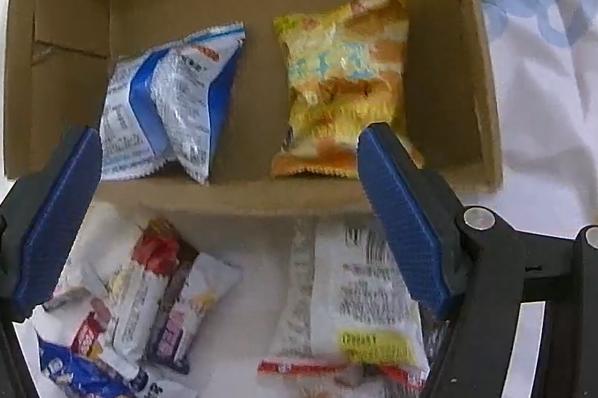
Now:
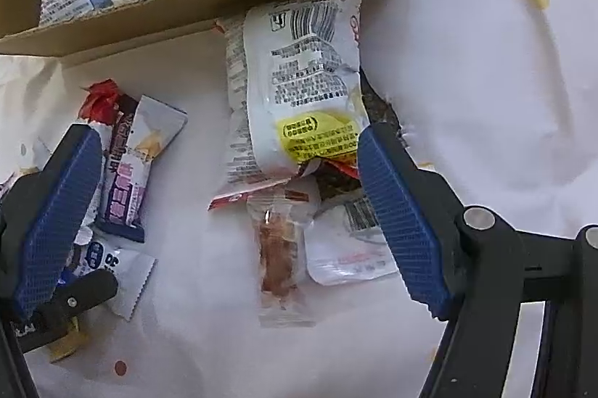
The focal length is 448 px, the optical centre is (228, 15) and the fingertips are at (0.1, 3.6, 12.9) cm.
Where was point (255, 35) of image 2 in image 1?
[328, 241]
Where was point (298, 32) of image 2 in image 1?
[373, 256]
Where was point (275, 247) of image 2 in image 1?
out of view
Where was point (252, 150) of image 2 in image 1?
[308, 339]
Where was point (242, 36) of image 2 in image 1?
[314, 234]
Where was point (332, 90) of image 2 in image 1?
[395, 316]
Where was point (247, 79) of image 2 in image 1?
[314, 277]
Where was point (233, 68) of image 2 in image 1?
[299, 255]
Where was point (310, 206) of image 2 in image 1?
[353, 384]
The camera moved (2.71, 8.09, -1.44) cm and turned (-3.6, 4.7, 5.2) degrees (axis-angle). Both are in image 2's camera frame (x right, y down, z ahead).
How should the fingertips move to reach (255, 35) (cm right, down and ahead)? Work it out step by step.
In image 1: (328, 241)
Lens distortion: too large to triangulate
Depth by eye ~ 21.0 cm
Right of the camera = (x - centre x) * depth / focal length = (255 - 228) * 21.0 / 448 = 1.3 cm
Down from the camera = (y - centre y) * depth / focal length = (35 - 15) * 21.0 / 448 = 0.9 cm
Offset = (right, down, depth) - fingertips = (1.3, 0.9, 21.0) - (0.1, 3.6, 12.9) = (1.2, -2.7, 8.1) cm
If I closed now, would that point be between the fingertips? no
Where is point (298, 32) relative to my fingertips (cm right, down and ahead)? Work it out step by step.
In image 1: (373, 256)
Lens distortion: too large to triangulate
Depth by eye ~ 19.3 cm
Right of the camera = (x - centre x) * depth / focal length = (298 - 228) * 19.3 / 448 = 3.0 cm
Down from the camera = (y - centre y) * depth / focal length = (32 - 15) * 19.3 / 448 = 0.7 cm
Offset = (right, down, depth) - fingertips = (3.0, 0.7, 19.3) - (0.1, 3.6, 12.9) = (2.9, -2.9, 6.4) cm
If I closed now, would that point be between the fingertips? no
